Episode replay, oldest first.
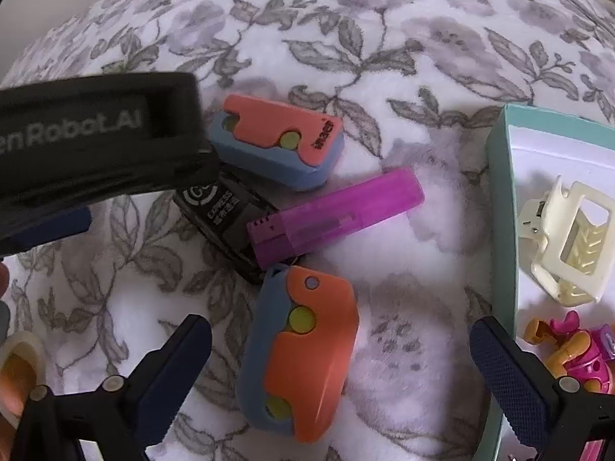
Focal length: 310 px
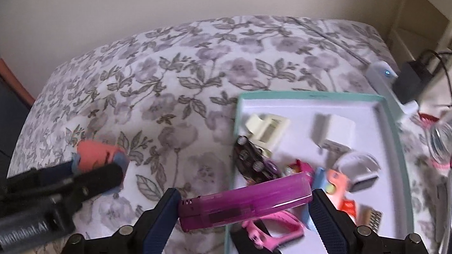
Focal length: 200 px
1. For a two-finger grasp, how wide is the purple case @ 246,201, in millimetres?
20
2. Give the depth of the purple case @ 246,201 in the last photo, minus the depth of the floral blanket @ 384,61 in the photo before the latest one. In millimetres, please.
-71
